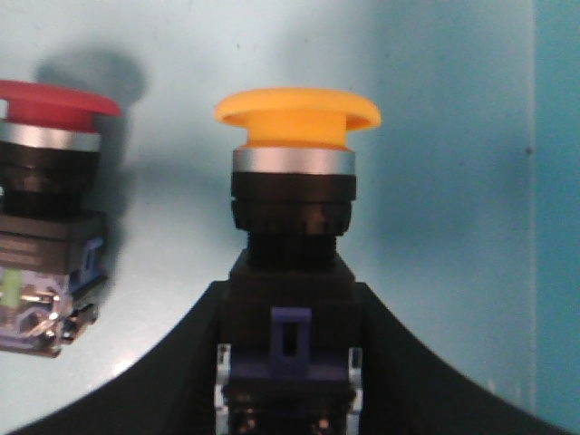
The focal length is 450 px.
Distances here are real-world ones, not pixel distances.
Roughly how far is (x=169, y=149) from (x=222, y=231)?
0.122 ft

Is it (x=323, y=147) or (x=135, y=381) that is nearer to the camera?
(x=135, y=381)

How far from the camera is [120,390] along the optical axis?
0.222 ft

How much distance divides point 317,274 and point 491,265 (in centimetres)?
10.7

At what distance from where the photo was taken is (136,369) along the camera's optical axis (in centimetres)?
7.5

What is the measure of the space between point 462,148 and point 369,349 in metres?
0.119

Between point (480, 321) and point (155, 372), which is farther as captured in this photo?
point (480, 321)

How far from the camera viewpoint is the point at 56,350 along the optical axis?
13.4 cm

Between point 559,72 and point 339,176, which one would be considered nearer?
point 339,176

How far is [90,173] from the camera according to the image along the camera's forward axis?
14.6 cm

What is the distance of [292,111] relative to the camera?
0.106 metres

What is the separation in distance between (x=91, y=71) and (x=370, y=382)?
0.149m

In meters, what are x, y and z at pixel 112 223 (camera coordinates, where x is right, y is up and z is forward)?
(-0.065, -0.006, 0.168)

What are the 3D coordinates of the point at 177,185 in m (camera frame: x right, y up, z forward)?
(-0.042, 0.008, 0.170)

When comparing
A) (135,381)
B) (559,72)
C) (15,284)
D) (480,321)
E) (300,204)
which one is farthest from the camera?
(480,321)

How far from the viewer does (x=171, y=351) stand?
8.1 cm

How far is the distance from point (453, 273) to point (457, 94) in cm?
7.0

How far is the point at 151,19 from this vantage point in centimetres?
16.7

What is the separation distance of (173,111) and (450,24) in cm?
11.3

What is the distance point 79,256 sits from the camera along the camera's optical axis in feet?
0.450

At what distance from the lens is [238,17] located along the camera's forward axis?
16.9 centimetres

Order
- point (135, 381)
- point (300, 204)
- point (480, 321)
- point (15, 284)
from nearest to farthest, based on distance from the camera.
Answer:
1. point (135, 381)
2. point (300, 204)
3. point (15, 284)
4. point (480, 321)

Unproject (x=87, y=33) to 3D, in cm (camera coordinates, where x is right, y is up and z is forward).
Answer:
(-7.3, 6.4, 16.5)
